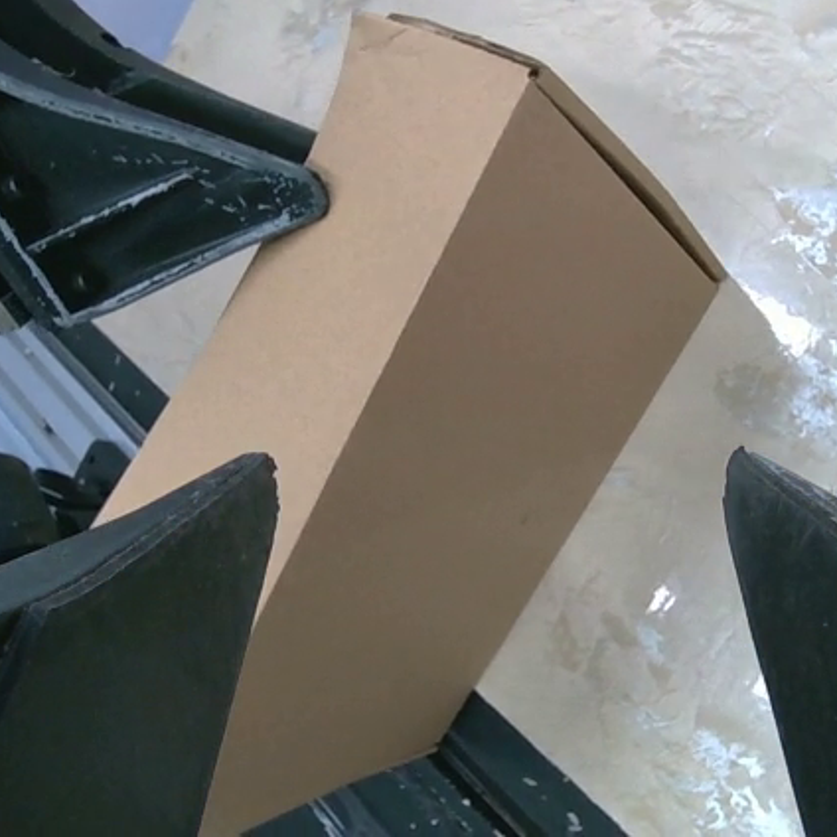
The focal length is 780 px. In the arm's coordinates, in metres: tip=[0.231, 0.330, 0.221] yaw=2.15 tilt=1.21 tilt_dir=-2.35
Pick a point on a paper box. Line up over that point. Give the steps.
Paper box: at (445, 358)
Going straight down, the gripper lands at: (743, 535)
Error right in the image ≈ -0.045 m
Error up in the image ≈ 0.043 m
Image right, in the arm's axes = (cos(yaw), sin(yaw)) = (cos(2.15), sin(2.15)) = (-0.547, 0.837)
Image up, in the arm's axes = (-sin(yaw), cos(yaw)) = (-0.837, -0.547)
Move = error right * image right + error up * image up = -0.045 * (-0.547, 0.837) + 0.043 * (-0.837, -0.547) = (-0.011, -0.061) m
New position = tip + move = (0.231, 0.330) + (-0.011, -0.061) = (0.220, 0.269) m
Length of the move = sqrt((-0.011)^2 + (-0.061)^2) = 0.062 m
Lined up before moving (within 0.02 m)? 0.062 >= 0.02, so no
